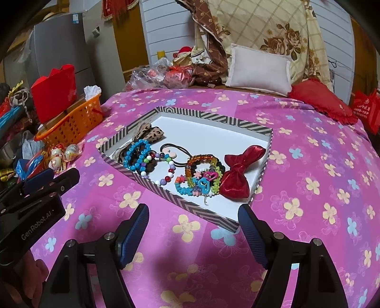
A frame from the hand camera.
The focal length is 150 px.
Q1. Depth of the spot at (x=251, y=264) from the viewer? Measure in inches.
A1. 5.6 in.

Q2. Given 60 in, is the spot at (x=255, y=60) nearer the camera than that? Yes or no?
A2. Yes.

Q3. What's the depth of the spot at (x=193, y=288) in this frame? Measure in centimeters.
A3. 13.1 cm.

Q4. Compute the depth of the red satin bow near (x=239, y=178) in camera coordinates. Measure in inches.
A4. 8.4 in.

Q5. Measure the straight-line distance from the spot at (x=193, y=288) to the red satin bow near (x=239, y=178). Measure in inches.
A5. 6.6 in.

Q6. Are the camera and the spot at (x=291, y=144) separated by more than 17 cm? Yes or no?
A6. Yes.

